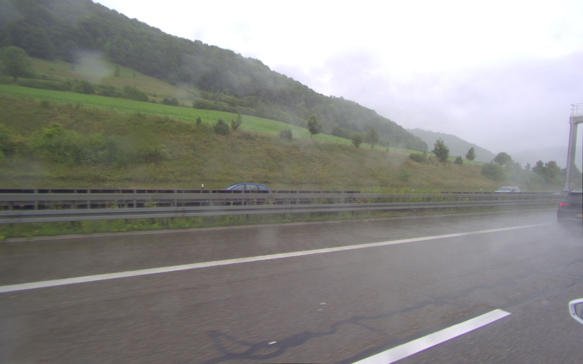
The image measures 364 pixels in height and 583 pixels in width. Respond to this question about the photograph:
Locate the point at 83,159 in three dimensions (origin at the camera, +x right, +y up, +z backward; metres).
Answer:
(-20.48, 2.31, -29.06)

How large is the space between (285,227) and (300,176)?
27711 mm

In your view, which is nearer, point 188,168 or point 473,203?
point 473,203

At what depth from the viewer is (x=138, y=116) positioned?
137ft

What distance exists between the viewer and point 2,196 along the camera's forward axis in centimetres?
767

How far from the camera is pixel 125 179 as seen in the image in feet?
93.8

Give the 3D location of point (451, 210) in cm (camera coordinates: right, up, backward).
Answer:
(907, -143, -1723)

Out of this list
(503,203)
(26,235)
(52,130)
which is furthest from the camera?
(52,130)

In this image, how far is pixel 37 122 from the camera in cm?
3385

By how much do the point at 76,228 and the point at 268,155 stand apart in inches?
1397

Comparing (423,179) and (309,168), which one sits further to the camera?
(423,179)

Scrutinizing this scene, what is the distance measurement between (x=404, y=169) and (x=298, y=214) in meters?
43.2

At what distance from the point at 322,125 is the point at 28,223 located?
170 feet

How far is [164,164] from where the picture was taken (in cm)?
3298

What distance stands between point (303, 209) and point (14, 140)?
93.6 feet

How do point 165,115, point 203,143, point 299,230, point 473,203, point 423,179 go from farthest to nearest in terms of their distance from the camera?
point 423,179
point 165,115
point 203,143
point 473,203
point 299,230

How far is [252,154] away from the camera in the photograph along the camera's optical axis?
41.9 meters

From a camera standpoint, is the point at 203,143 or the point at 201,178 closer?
the point at 201,178

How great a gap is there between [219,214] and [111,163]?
80.9 ft

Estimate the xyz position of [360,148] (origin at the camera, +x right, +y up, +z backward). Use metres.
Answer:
(13.46, 7.03, -60.59)

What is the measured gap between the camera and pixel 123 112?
42.6m

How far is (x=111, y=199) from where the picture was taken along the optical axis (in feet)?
34.1

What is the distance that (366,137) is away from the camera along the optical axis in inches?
2530
